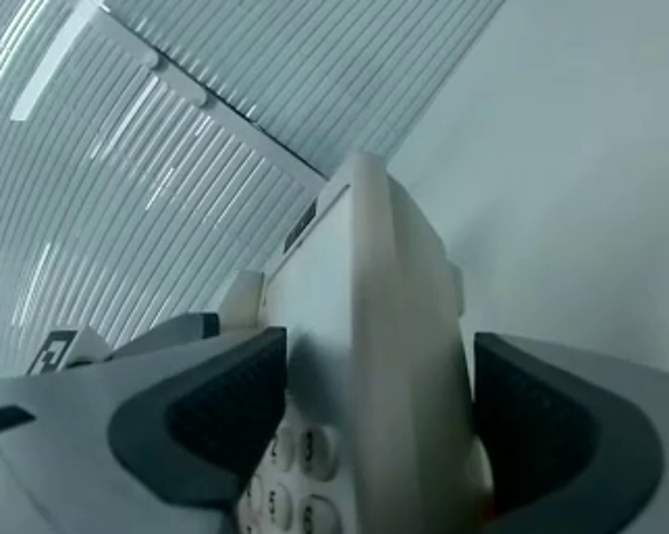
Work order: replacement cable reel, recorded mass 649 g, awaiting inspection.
<question>When you look at this photo, can you tell me which of the two, the surface at (140, 304) or the surface at (591, 88), is positioned farther away from the camera that took it?</question>
<answer>surface at (140, 304)</answer>
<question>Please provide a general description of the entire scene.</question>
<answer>Two gripper fingers extend from either side of the view towards a pale, upright device with numbered buttons. Behind it are a ribbed, light-coloured surface with bright reflections on the left and a plain, pale surface on the right. The image has a cool, greenish-grey tint.</answer>
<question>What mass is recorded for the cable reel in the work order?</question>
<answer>649 g</answer>
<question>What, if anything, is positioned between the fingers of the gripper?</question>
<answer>A pale device with round numbered buttons, resembling a telephone, is between the gripper's fingers.</answer>
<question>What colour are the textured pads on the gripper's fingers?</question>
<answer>Black or very dark grey</answer>
<question>Say whether the telephone at (370, 323) sits closer to the lens than the surface at (539, 306) does. (Y/N)</question>
<answer>Y</answer>
